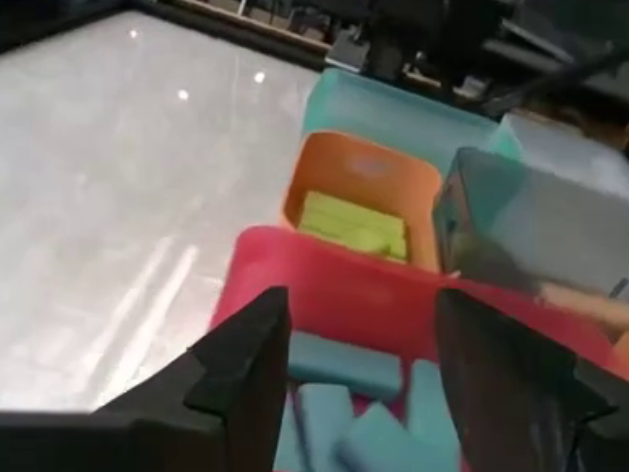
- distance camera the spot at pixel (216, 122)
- 48.7 cm
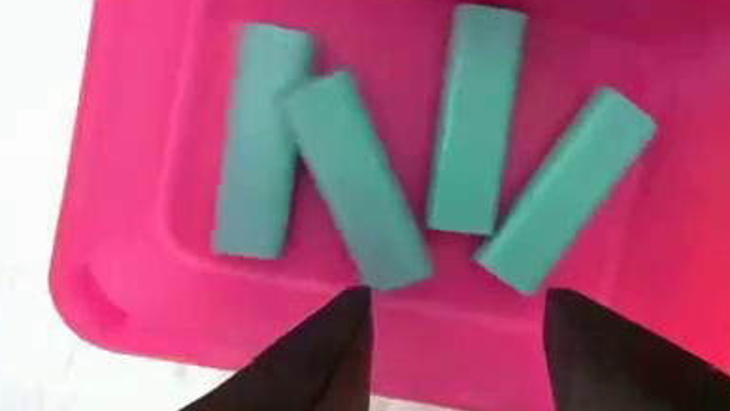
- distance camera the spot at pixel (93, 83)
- 14.9 cm
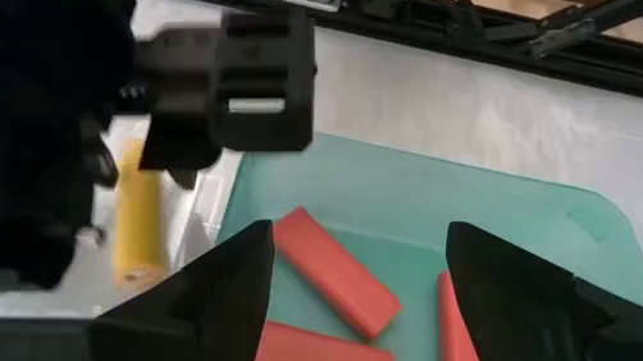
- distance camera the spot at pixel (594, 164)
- 32.1 cm
